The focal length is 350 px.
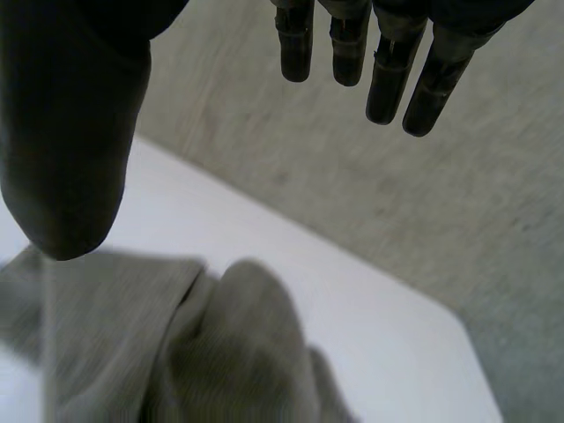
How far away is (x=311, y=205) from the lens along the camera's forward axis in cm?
69.8

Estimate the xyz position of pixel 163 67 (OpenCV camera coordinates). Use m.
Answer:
(-0.229, -0.281, 0.686)

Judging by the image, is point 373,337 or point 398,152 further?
point 398,152

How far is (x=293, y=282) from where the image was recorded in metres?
0.541

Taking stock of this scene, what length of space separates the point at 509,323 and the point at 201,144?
27.93 inches

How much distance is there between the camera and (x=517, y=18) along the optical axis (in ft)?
1.735

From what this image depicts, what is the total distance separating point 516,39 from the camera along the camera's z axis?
536mm

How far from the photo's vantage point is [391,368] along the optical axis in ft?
1.515

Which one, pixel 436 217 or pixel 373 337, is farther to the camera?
pixel 436 217

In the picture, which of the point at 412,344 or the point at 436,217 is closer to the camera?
the point at 412,344

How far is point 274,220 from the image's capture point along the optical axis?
68.7 centimetres

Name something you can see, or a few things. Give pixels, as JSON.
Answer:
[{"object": "rumpled towel", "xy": [176, 352]}]

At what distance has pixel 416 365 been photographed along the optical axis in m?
0.489

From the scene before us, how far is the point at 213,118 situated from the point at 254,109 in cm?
8.7

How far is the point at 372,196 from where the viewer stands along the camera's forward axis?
0.664 meters

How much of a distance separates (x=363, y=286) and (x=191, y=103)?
0.484 metres

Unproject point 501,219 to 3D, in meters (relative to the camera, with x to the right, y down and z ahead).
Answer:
(0.401, 0.020, 0.620)

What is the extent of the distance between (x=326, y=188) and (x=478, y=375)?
15.61 inches
